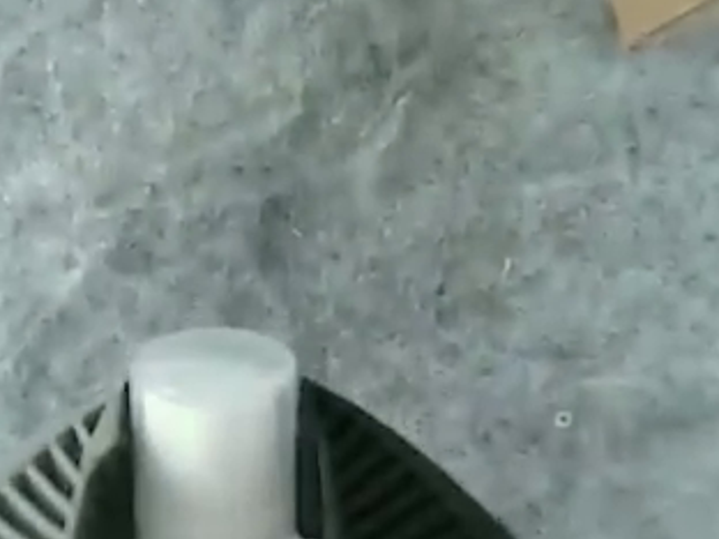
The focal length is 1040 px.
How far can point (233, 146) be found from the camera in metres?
0.156

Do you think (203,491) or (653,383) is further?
(653,383)

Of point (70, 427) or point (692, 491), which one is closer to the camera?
point (70, 427)

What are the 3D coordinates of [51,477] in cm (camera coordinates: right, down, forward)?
(-3.3, 2.3, 11.0)

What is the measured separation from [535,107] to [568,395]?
0.044 metres

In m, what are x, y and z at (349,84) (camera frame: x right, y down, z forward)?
(-0.002, -0.028, 0.157)

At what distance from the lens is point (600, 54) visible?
0.521 feet

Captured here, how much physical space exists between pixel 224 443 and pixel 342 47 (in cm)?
6.7

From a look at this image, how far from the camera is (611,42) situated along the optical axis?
15.9cm

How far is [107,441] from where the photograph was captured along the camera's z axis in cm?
11.7

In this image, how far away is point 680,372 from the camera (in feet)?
0.528

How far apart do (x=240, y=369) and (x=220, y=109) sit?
4.9cm

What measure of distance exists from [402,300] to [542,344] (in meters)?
0.022

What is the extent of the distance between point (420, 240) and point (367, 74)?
0.085 ft

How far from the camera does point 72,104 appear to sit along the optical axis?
0.154 m

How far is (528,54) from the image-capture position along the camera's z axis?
0.158 m

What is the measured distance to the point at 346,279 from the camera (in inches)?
6.19

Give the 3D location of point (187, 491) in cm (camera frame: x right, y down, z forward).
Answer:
(-2.0, 2.6, 11.8)

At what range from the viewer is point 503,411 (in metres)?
0.160

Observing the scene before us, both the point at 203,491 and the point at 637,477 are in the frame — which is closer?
the point at 203,491

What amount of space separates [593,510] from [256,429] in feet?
0.215
